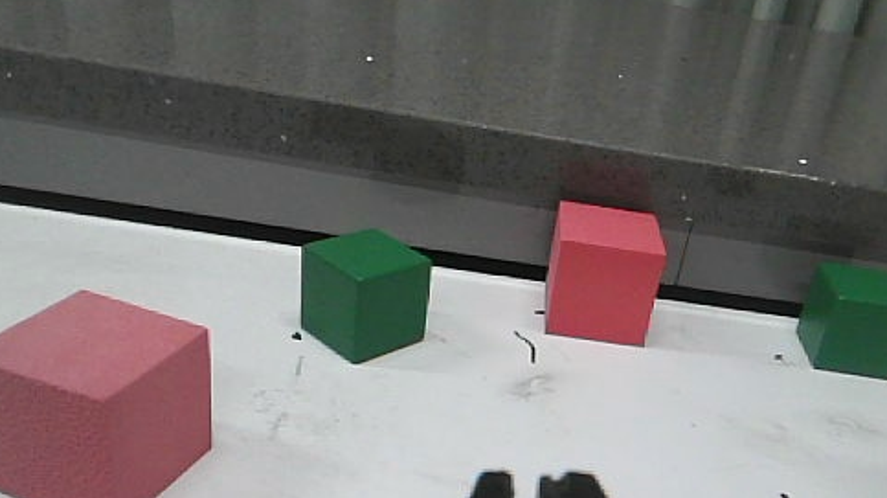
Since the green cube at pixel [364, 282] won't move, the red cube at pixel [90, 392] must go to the right in the image to meet it.
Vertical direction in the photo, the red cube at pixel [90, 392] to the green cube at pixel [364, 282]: up.
